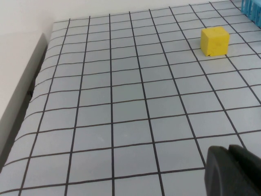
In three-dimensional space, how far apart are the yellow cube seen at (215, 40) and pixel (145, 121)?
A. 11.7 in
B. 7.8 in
B
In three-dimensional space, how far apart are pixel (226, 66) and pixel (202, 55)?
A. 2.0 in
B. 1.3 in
A
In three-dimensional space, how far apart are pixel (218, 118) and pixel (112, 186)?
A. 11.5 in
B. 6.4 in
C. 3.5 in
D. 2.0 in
B
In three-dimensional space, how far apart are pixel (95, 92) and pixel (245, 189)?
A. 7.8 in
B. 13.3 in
B
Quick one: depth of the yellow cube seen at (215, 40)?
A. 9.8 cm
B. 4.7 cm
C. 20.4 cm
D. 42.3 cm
D
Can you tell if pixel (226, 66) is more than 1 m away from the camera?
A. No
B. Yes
A
